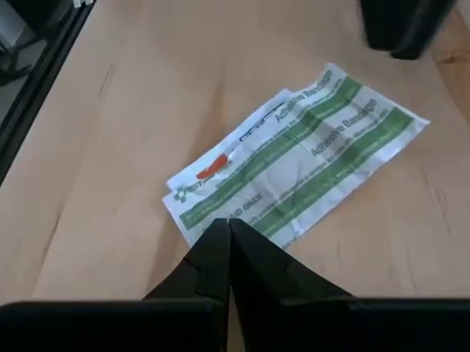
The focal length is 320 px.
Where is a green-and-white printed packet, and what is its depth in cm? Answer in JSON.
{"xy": [305, 154], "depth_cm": 10.8}
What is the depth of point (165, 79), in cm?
15.5
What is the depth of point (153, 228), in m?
0.11
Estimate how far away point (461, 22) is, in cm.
11.9
